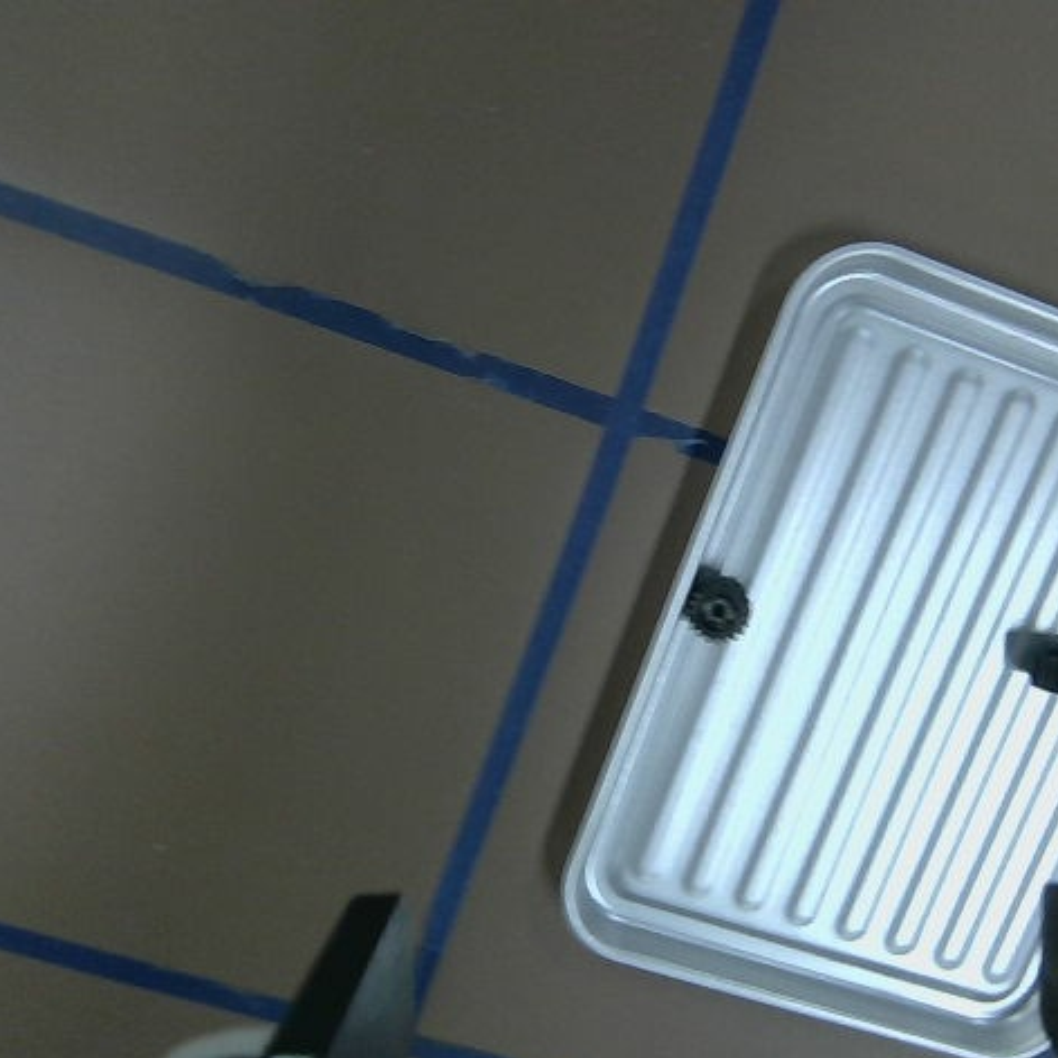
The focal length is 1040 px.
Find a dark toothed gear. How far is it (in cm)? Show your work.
Location: (718, 606)
Opposite edges: (688, 592), (748, 622)
Size in the image = √((748 - 688)² + (622 - 592)²) = 67 px
Actual size ≈ 2.2 cm
Distance from the camera = focal length · actual size / size in the image = 1040 · 2.2 / 67 = 34.1 cm
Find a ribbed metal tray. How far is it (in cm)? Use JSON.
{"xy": [839, 808], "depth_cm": 37.2}
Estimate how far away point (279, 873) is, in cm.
36.2
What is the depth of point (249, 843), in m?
0.360
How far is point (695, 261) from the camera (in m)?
0.335
